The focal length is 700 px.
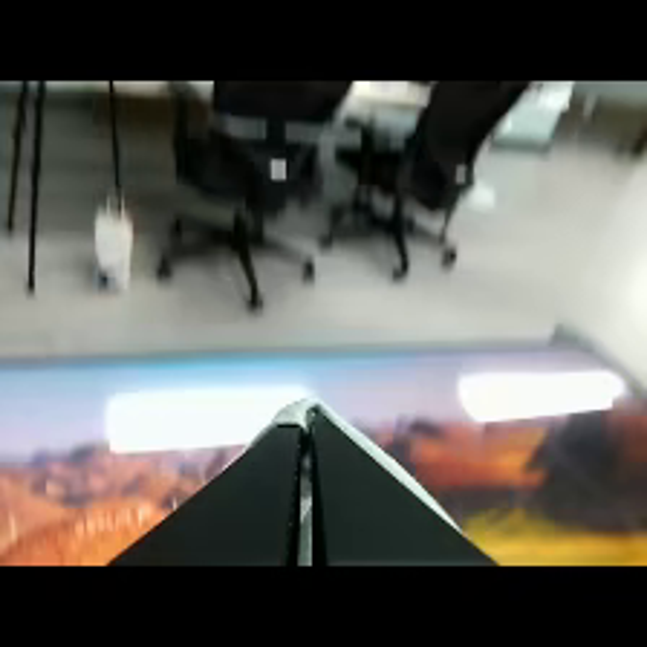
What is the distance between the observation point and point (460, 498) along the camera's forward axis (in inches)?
36.63

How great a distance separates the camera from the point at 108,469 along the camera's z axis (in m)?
0.855

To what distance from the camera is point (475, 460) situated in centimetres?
99.2

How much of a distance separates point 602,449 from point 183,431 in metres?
0.636

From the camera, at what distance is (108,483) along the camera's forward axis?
0.837 meters

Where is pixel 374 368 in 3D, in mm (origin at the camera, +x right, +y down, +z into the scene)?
(117, 54, 1118)

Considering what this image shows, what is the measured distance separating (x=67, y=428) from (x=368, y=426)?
413 mm

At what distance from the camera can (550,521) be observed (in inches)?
36.45

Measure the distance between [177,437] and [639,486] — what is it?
672 mm

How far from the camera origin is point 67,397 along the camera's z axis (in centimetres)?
93.8

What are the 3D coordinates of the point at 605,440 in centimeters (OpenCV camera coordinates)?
(47.4, 16.5, 108.2)

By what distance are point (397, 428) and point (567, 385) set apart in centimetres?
36.1

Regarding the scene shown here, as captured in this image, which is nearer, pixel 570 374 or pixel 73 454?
pixel 73 454

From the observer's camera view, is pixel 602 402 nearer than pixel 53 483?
No

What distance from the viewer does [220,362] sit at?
1.058 meters

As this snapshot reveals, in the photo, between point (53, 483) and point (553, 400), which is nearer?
point (53, 483)

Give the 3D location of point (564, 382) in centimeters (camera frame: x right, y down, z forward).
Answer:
(45.0, 8.2, 118.6)

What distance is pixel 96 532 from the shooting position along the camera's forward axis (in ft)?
2.573

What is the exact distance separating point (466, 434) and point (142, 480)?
18.73 inches

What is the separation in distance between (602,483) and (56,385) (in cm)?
78.6

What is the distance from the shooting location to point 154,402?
96.1 cm
